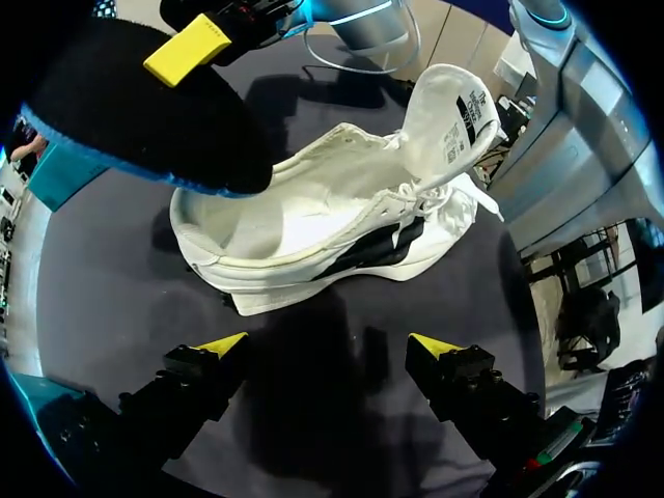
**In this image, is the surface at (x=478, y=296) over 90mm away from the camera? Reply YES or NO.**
YES

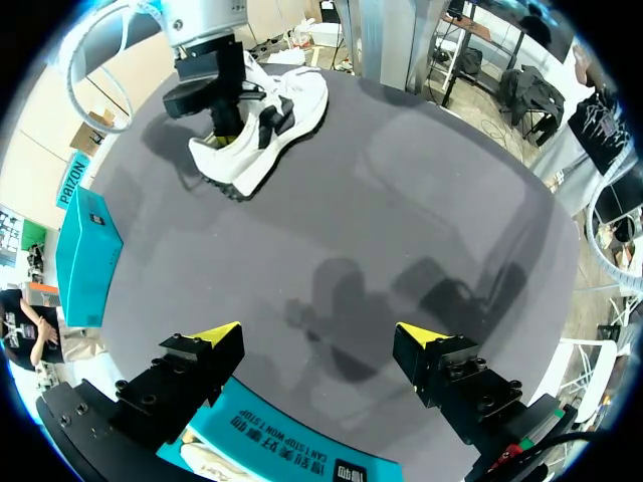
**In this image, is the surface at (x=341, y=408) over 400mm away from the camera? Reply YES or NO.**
NO

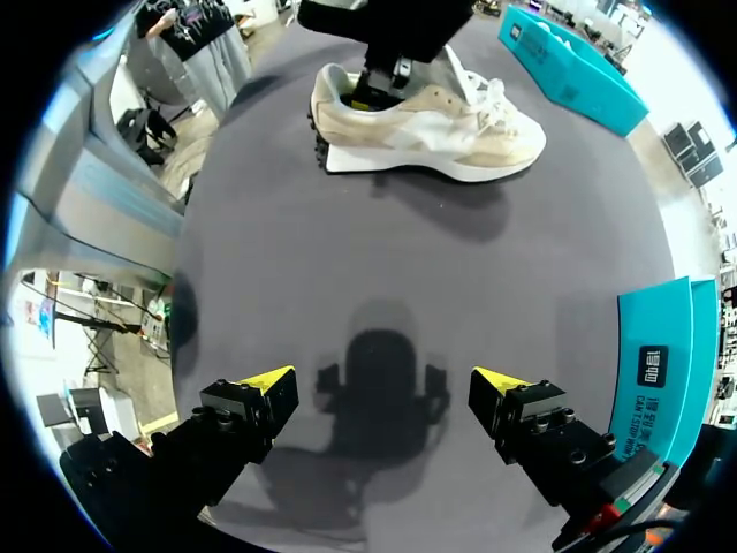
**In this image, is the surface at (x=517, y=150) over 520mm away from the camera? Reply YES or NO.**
NO

